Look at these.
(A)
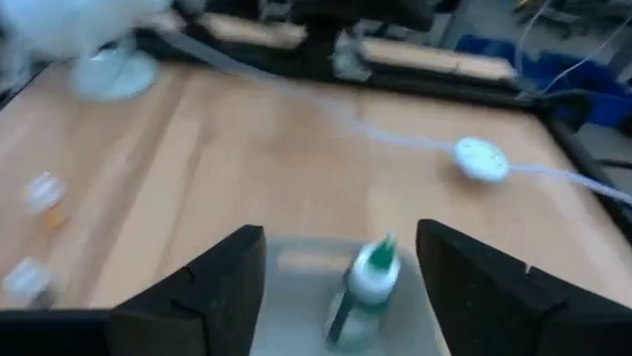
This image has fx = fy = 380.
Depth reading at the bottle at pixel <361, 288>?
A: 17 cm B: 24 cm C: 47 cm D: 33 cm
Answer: B
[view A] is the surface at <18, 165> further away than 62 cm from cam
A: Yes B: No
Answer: B
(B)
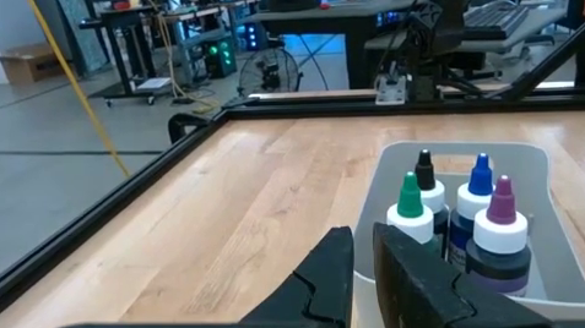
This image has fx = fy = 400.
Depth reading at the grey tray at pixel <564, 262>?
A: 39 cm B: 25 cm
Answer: B
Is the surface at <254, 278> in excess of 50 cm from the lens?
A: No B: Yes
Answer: A
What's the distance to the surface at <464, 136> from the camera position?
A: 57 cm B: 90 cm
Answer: A
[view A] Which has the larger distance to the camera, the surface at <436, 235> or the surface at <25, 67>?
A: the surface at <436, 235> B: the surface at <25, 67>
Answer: B
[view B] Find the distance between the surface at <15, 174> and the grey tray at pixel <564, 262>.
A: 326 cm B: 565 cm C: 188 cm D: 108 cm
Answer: A
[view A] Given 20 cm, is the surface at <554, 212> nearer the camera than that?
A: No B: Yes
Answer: A
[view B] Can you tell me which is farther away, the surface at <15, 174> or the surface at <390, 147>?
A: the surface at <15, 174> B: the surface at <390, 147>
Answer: A
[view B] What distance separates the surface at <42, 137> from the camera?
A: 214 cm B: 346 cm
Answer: B
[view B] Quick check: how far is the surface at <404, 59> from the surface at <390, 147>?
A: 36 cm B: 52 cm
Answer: A
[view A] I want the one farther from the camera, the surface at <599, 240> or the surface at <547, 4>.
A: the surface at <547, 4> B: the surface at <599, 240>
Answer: A
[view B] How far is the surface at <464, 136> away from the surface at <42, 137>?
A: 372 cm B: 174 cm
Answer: A
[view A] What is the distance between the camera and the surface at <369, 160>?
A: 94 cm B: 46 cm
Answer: B
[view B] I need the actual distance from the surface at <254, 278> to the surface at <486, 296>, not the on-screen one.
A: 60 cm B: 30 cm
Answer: B
